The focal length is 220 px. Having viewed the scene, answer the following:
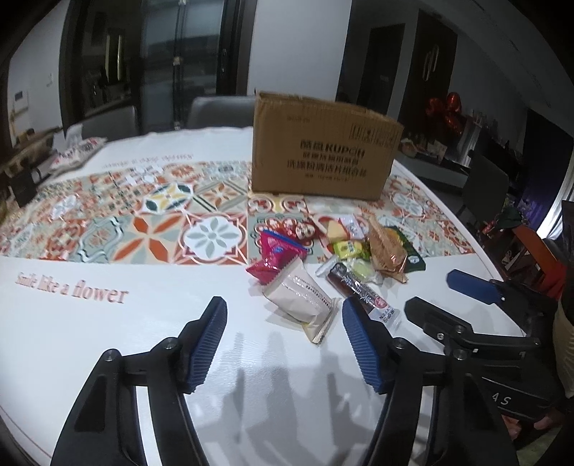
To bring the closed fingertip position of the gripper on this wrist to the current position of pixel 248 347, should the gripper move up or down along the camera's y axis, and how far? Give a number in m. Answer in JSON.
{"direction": "down", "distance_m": 0.055}

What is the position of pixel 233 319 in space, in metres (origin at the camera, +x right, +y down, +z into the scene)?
(-0.047, 0.070, 0.192)

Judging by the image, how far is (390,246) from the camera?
0.725 feet

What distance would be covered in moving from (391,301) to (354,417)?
13.5 centimetres

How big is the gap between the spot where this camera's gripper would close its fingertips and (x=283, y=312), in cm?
8.0

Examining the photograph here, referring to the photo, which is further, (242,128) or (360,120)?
(242,128)

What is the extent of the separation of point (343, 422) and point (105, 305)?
0.256 m

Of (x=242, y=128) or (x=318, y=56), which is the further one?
(x=318, y=56)

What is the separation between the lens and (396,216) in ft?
1.164

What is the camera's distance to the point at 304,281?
189 millimetres

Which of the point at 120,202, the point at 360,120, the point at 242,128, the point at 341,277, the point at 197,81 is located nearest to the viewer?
the point at 341,277

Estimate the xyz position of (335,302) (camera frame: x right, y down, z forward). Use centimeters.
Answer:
(5.2, 6.0, 21.7)

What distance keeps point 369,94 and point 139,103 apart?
306.9 cm

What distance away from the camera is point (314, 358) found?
173 mm

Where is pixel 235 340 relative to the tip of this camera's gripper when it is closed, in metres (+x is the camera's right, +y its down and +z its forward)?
(-0.043, 0.050, 0.047)

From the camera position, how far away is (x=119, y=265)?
0.213 m

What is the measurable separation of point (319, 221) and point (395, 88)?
2.798 meters

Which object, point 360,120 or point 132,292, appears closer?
point 132,292

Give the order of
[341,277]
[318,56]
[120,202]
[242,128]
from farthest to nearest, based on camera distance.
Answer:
[318,56]
[242,128]
[120,202]
[341,277]

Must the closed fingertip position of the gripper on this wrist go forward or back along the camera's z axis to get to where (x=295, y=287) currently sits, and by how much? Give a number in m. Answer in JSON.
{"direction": "forward", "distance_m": 0.055}

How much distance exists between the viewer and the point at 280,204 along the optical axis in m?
0.334

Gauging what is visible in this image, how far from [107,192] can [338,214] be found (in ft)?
1.433

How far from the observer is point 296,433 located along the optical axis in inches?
4.85

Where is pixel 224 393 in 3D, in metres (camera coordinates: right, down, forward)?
(-0.048, 0.119, 0.141)

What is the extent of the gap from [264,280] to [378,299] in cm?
11.5

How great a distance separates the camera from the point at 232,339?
0.583 feet

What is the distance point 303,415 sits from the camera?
0.135 m
